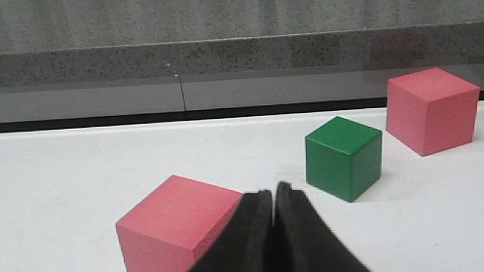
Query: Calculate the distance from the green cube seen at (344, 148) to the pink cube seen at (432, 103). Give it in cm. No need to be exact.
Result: 10
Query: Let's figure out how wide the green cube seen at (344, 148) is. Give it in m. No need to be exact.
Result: 0.06
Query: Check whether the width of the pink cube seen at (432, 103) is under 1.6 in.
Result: no
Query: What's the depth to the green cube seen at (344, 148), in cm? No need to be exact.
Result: 38
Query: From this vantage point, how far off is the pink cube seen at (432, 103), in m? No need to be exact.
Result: 0.43
